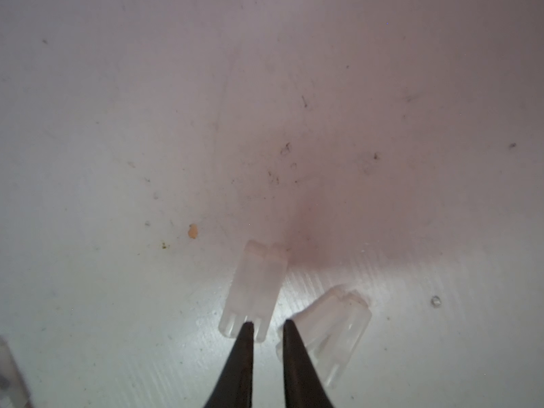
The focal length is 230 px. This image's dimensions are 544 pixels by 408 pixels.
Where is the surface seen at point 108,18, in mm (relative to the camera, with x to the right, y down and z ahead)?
(-81, -86, 112)

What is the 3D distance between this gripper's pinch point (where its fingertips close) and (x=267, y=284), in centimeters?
3.1

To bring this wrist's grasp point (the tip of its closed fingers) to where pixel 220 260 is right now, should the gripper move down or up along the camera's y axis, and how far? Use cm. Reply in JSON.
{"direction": "up", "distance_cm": 2.2}

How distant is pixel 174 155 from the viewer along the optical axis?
119 millimetres

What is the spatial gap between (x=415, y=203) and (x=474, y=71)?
0.185 feet

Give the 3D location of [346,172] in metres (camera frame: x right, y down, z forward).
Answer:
(0.036, -0.014, 0.110)

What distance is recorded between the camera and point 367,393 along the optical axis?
0.415ft

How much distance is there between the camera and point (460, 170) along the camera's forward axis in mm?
104

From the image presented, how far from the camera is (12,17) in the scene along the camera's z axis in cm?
11.8

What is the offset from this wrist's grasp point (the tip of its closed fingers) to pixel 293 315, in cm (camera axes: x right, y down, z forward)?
(1.2, 0.6, 3.0)

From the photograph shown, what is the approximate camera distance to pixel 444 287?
0.113 meters

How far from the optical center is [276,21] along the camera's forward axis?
0.104m

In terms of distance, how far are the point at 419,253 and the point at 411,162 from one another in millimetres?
42

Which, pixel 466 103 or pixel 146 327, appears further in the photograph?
pixel 146 327

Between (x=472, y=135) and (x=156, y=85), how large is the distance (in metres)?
0.150

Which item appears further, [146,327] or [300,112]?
[146,327]

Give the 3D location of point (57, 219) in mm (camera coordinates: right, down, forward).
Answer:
(-126, 8, 133)

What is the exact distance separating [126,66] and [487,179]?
0.588 ft

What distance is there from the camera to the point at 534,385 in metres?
0.115

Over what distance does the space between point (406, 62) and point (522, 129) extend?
0.056 m

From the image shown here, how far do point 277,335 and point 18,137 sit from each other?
0.180 m

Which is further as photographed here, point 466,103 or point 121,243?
point 121,243

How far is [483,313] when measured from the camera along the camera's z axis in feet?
0.368

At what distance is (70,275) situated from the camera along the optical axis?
138 millimetres

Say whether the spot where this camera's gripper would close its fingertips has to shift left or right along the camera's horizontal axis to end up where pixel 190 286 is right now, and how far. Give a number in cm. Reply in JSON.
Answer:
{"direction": "left", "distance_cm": 4.6}
